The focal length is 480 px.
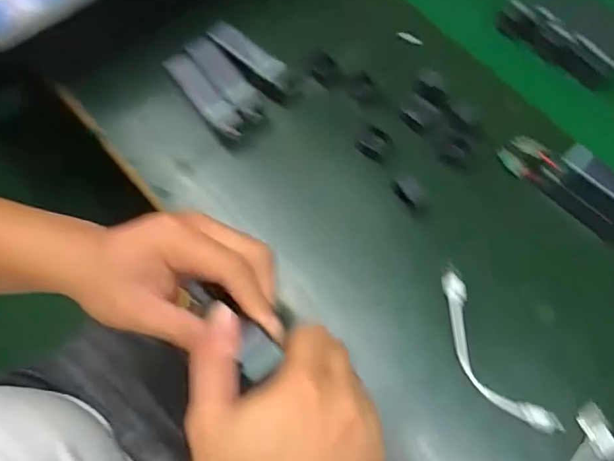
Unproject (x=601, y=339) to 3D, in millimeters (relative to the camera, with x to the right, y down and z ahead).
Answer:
(271, 100, 409)

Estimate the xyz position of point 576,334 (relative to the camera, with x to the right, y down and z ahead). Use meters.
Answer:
(0.251, 0.097, 0.416)

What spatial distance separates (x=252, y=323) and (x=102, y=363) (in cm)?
28.3

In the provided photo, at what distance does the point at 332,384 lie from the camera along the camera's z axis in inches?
10.71

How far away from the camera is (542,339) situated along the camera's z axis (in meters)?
0.430

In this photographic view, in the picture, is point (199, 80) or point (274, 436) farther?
point (199, 80)

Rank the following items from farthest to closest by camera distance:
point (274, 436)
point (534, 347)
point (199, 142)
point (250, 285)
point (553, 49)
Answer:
point (199, 142), point (553, 49), point (534, 347), point (250, 285), point (274, 436)

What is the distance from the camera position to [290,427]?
0.255m

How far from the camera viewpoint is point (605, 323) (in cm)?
40.4

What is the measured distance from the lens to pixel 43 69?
100.0 cm

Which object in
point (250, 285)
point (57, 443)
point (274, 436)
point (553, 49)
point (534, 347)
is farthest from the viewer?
point (553, 49)

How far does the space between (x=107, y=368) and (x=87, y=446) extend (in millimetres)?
102

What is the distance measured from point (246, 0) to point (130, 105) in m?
0.263

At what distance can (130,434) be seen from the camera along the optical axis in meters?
0.451

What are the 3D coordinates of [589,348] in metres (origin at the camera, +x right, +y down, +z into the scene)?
(0.263, 0.110, 0.414)

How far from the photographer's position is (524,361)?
44.2 cm

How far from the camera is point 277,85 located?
0.460m

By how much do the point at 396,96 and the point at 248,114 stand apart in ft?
0.452

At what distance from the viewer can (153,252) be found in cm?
29.6

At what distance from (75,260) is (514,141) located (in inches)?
13.79

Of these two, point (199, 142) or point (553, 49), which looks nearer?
point (553, 49)

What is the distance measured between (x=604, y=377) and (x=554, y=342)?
55 millimetres
